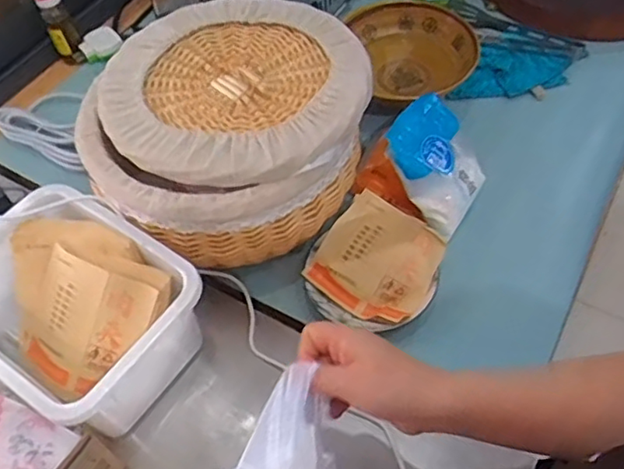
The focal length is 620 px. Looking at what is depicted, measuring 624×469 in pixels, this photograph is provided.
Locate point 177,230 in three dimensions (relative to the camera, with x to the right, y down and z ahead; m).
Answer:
(-0.138, -0.005, 0.651)

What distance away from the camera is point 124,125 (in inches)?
26.34

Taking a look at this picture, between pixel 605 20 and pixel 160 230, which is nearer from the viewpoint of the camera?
pixel 160 230

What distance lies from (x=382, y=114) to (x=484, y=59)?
7.15 inches

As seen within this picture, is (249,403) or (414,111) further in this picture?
(414,111)

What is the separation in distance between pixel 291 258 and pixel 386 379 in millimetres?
312

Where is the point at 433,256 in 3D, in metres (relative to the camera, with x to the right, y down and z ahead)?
(0.139, 0.025, 0.702)

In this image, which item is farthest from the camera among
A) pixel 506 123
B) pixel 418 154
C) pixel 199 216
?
pixel 506 123

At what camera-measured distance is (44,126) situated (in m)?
0.893

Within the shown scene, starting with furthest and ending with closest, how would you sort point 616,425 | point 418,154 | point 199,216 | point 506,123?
1. point 506,123
2. point 418,154
3. point 199,216
4. point 616,425

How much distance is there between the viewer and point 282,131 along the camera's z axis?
0.641m

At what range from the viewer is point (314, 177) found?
0.639 m

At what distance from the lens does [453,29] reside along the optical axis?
902 millimetres

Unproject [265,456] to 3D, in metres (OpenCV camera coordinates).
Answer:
(-0.032, 0.155, 0.441)

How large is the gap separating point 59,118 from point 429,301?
588 mm

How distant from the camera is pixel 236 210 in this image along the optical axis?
2.054 ft

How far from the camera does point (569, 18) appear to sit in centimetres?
96.9

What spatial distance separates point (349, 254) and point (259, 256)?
10.2 cm

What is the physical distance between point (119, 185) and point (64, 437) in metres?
0.243

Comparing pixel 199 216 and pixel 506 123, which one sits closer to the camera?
pixel 199 216

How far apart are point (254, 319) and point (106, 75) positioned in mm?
322

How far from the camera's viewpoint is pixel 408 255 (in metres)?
0.695

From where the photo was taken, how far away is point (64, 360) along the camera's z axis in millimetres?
665
